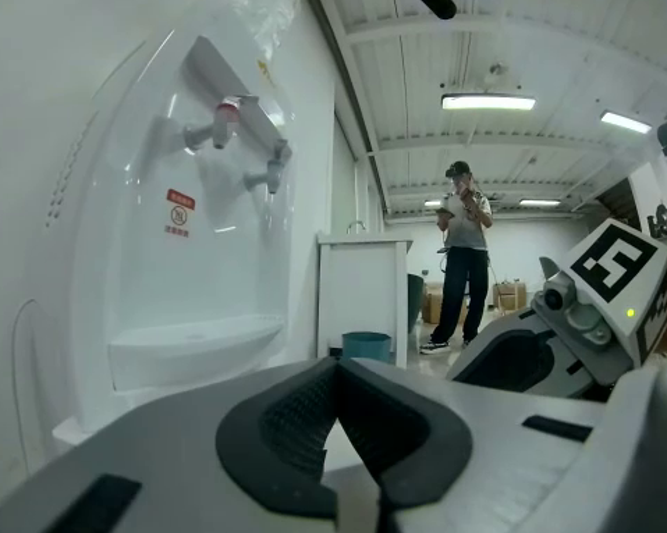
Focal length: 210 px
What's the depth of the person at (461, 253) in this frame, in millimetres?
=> 1619 mm
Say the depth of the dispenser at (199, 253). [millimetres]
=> 210 mm
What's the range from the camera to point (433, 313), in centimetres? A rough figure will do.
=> 310 cm
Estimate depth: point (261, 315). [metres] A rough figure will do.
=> 0.31 m
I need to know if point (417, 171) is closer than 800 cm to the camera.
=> yes
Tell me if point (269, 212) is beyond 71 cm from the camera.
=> no
